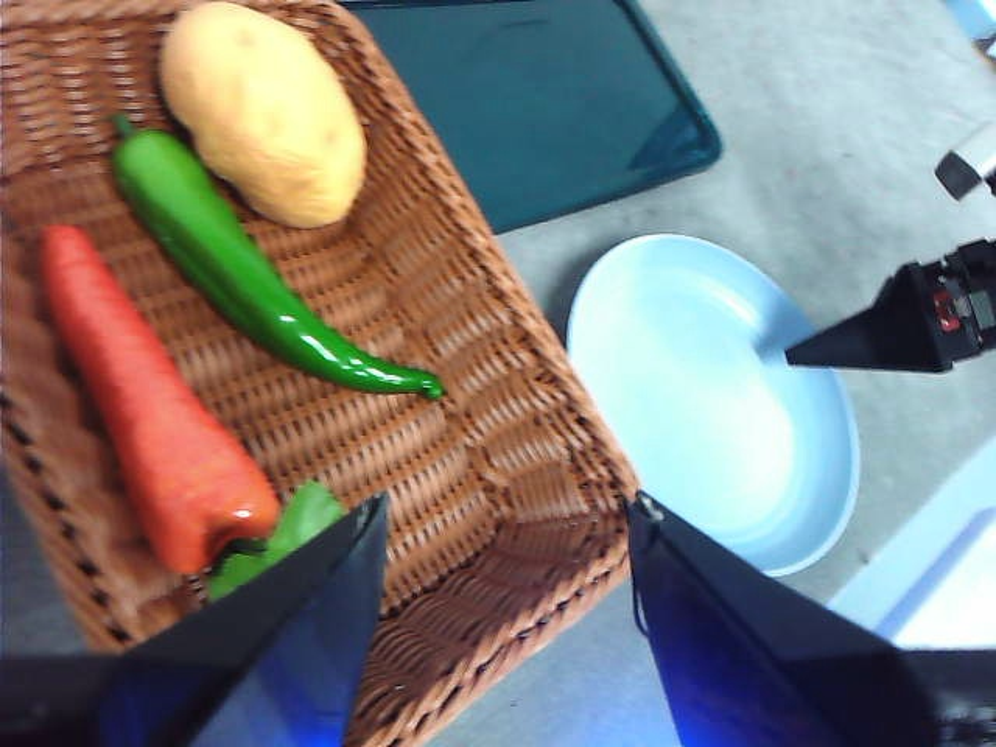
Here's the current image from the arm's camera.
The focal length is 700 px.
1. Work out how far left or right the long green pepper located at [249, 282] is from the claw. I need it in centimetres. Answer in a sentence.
Relative to the jaws, the side-to-side position of the long green pepper located at [249, 282] is 10.3 centimetres left.
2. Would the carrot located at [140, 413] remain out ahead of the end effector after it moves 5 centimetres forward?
Yes.
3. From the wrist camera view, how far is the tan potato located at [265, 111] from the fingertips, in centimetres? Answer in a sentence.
The tan potato located at [265, 111] sits 21.4 centimetres from the gripper's fingertips.
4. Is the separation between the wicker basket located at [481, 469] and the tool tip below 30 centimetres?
Yes.
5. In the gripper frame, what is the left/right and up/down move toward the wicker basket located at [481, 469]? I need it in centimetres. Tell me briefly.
Move the gripper 1.3 centimetres left and 8.5 centimetres down.
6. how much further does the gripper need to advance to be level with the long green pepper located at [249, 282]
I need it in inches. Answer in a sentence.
The along-axis distance from the fingertips to the long green pepper located at [249, 282] works out to 6.4 inches.
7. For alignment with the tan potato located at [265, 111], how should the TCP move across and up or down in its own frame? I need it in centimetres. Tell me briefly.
Move the gripper 9.4 centimetres left and 7.1 centimetres up.
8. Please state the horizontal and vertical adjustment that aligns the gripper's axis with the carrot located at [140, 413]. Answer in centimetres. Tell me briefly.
Go 12.5 centimetres left and 2.5 centimetres down.
